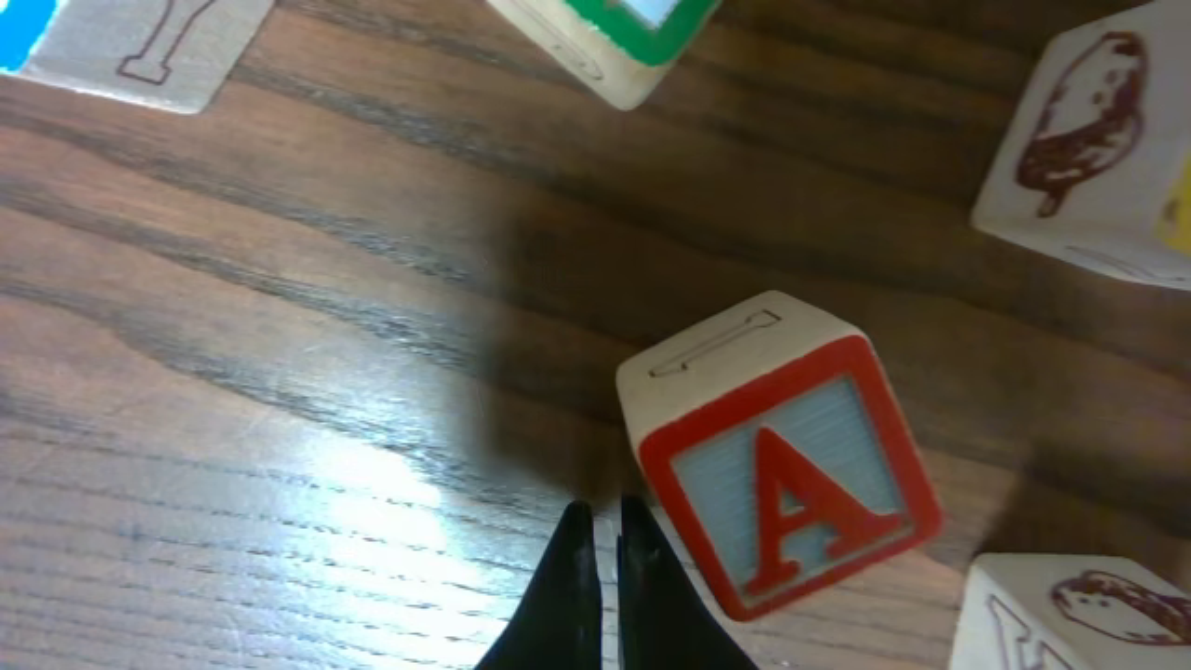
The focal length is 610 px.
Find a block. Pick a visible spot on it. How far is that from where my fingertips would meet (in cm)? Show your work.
Where the fingertips would meet: at (588, 554), depth ≈ 9.5 cm
Block: at (775, 453), depth ≈ 7.0 cm
Ahead = object depth − fingertip depth = 7.0 − 9.5 = -2.5 cm
Right of the fingertips ≈ 2.2 cm
Down from the fingertips ≈ -2.1 cm
Total distance = √(ahead² + right² + down²) = √((-2.5)² + 2.2² + (-2.1)²) = 3.9 cm
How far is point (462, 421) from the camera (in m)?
0.099
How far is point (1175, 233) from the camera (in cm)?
6.5
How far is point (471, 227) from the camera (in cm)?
9.3
